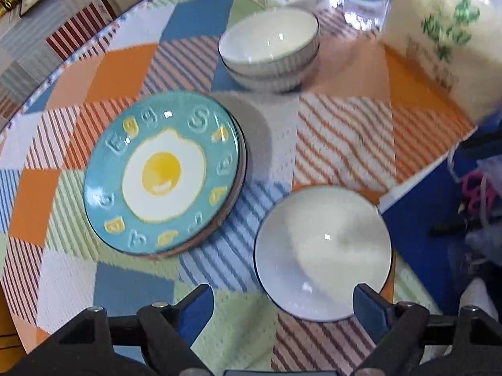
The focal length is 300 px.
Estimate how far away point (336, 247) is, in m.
0.297
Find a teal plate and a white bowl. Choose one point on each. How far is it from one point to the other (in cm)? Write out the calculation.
Teal plate: pixel (161, 168), depth ~ 32.0 cm
White bowl: pixel (324, 241), depth ~ 29.9 cm
Gap in the image plane ~ 19.6 cm
Depth gap = 32.0 - 29.9 = 2.1 cm
Distance = sqrt(gap in the image plane**2 + depth gap**2) = sqrt(19.6**2 + 2.1**2) = 19.7 cm
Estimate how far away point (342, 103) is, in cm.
34.3
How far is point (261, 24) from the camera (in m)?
0.314
